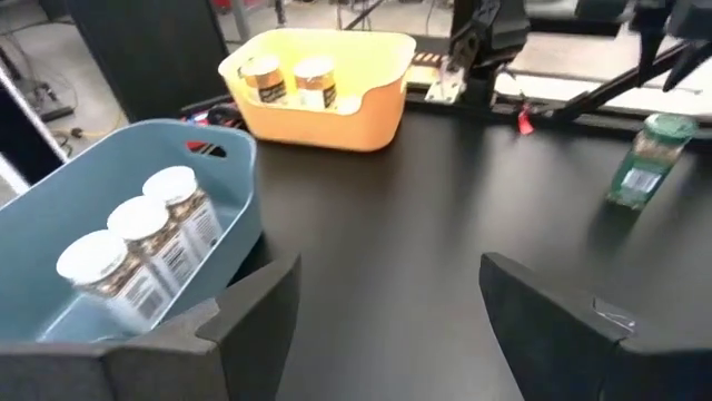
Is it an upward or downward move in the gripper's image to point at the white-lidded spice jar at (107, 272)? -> In the gripper's camera frame, the direction toward the white-lidded spice jar at (107, 272) is down.
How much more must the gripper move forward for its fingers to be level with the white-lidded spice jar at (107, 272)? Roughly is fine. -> The gripper's remaining advance to be level with the white-lidded spice jar at (107, 272) is 159mm.
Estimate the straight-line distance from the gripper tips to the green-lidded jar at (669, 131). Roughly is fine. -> The separation between the fingertips and the green-lidded jar at (669, 131) measures 426mm.
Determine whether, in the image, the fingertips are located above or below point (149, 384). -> In the image, the fingertips are above point (149, 384).
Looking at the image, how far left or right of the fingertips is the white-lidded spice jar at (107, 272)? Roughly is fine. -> Relative to the jaws, the side-to-side position of the white-lidded spice jar at (107, 272) is 217mm to the left.
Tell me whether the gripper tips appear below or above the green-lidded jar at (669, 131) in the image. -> In the image, the gripper tips are below the green-lidded jar at (669, 131).
